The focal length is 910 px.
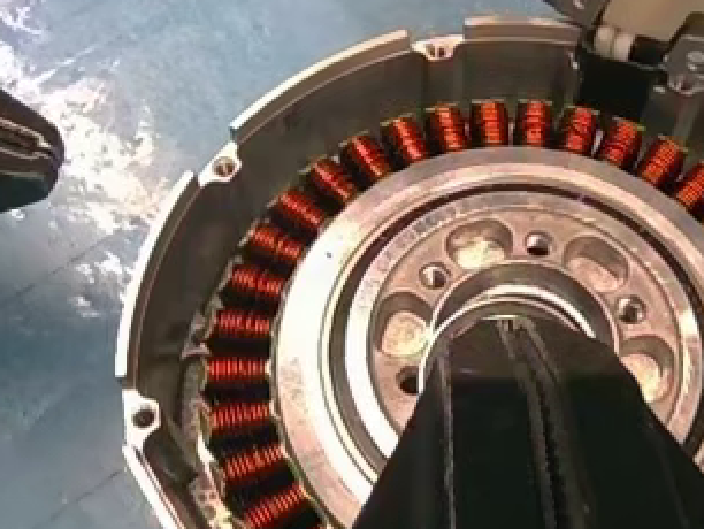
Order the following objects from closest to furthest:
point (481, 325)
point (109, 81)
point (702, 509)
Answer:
1. point (702, 509)
2. point (481, 325)
3. point (109, 81)

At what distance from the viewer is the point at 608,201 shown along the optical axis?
0.403 feet

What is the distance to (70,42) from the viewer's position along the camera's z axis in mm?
178

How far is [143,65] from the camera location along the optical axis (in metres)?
0.17

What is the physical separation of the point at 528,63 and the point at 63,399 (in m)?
0.09

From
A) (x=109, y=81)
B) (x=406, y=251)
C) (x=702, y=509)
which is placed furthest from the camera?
(x=109, y=81)

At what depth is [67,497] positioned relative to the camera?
0.14m

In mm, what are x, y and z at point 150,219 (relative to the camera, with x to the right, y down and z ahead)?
(-35, -8, 159)

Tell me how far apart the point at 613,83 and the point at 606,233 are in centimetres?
2.5

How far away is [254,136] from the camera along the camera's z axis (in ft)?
0.42

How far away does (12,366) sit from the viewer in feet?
0.49

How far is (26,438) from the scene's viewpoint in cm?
14.3

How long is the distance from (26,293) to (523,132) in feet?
0.28

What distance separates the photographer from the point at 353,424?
0.11 meters

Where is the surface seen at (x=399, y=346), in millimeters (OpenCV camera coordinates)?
(6, 10, 116)

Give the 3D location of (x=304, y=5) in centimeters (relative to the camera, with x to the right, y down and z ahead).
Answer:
(-0.9, -5.1, 17.9)

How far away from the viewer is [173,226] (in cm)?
12.0

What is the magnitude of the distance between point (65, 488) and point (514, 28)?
0.10 m

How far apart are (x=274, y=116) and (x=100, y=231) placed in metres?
0.05

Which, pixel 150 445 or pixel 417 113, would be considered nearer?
pixel 150 445

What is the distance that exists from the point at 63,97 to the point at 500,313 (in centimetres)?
9.8

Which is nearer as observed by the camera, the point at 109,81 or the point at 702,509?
the point at 702,509
